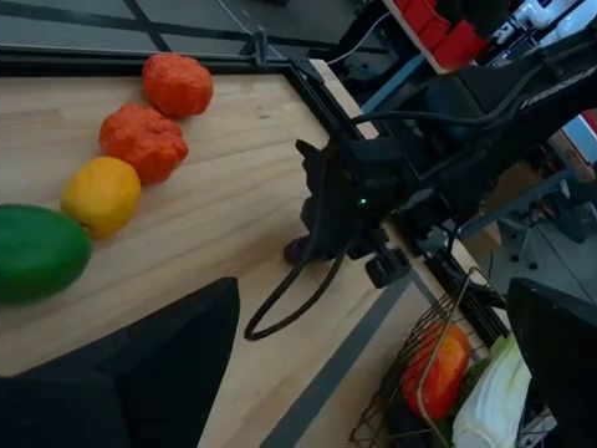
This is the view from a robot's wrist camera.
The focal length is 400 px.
Q: How far must the end effector move forward until its tips are level with the dark green pepper?
A: 13.4 centimeters
Q: The dark green pepper: left or right of the hand?
A: Left
Q: fingertips—the yellow-green fruit distance?
A: 30.2 centimeters
